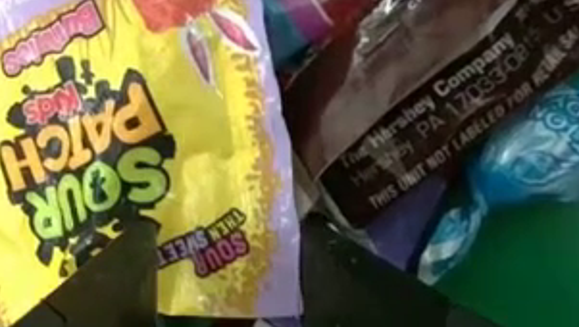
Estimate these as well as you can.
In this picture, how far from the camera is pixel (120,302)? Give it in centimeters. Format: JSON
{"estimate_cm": 7.1}

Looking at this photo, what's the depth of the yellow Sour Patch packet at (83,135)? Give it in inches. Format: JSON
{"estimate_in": 4.4}

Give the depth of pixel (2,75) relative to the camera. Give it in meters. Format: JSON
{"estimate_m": 0.117}

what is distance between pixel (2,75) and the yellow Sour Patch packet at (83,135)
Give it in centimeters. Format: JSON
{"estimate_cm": 2.3}

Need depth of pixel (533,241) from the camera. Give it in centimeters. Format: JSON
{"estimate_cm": 12.5}

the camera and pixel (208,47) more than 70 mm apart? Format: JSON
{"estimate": true}

